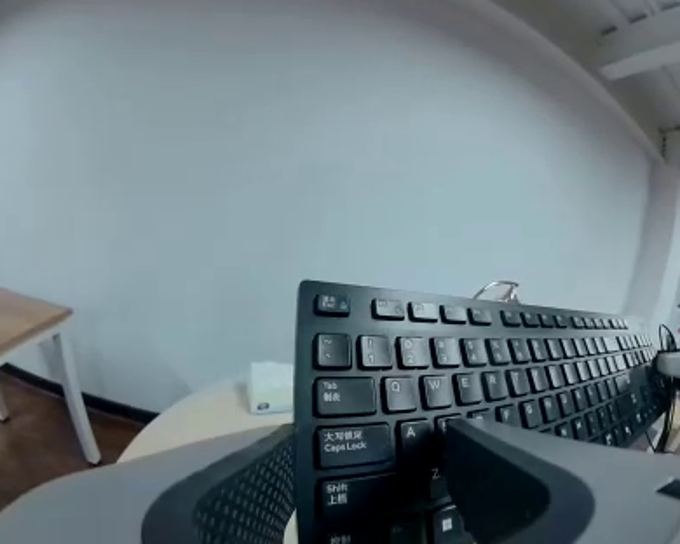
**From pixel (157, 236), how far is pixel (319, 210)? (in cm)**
72 centimeters.

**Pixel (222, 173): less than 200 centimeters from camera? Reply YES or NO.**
YES.

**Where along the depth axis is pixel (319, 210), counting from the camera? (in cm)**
113 centimeters.

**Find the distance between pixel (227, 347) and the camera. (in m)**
1.16 meters.

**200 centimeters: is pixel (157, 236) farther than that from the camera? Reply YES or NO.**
NO.

